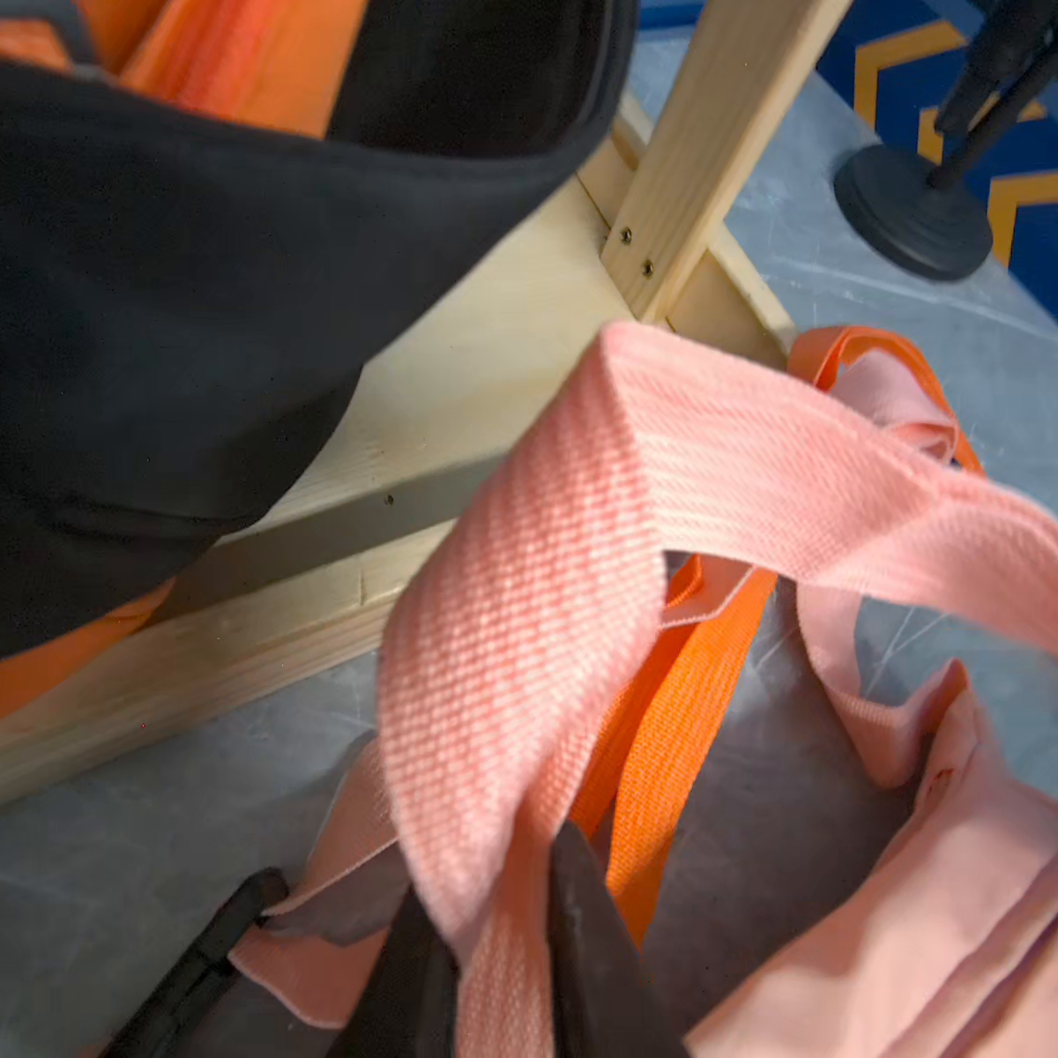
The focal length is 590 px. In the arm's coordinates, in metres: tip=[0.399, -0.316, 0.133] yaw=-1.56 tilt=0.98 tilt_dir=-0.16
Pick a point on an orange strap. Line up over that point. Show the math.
Orange strap: pixel (671, 733)
Where the gripper would land: (511, 854)
Offset right in the picture ≈ 0.078 m
Offset up in the picture ≈ 0.034 m
Picture right, in the arm's axes = (cos(yaw), sin(yaw)) = (cos(-1.56), sin(-1.56)) = (0.011, -1.000)
Picture up, in the arm's axes = (-sin(yaw), cos(yaw)) = (1.000, 0.011)
Move = offset right × picture right + offset up × picture up = 0.078 × (0.011, -1.000) + 0.034 × (1.000, 0.011) = (0.035, -0.078) m
Goal = tip + move = (0.399, -0.316) + (0.035, -0.078) = (0.434, -0.394) m
Distance to move = √(0.035² + (-0.078)²) = 0.085 m
Lined up before the move (within 0.02 m)? 0.085 ≥ 0.02, so no
